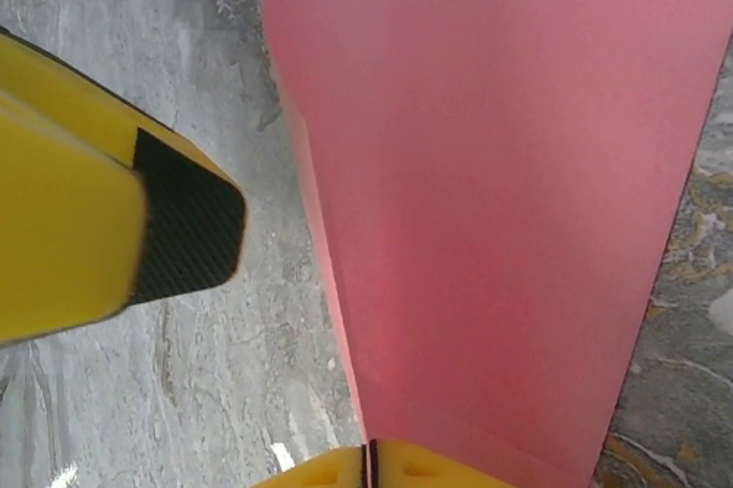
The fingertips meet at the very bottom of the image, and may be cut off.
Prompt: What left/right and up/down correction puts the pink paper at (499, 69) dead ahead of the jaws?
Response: Right 2.5 centimeters; up 5.8 centimeters.

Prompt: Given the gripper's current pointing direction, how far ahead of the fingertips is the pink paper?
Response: 4.3 centimeters.

